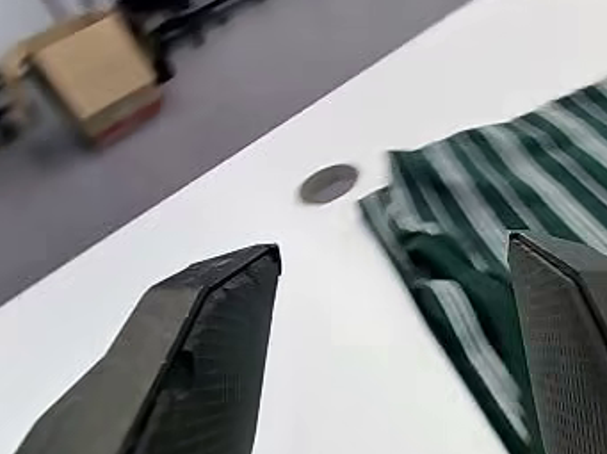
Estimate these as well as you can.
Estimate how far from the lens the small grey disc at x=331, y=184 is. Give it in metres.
0.416 m.

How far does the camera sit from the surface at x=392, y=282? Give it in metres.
0.310 m.

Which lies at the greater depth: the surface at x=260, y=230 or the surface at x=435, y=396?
The surface at x=260, y=230.

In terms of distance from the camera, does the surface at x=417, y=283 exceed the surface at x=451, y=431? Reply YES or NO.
YES.

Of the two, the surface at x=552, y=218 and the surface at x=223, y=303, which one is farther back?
The surface at x=552, y=218.

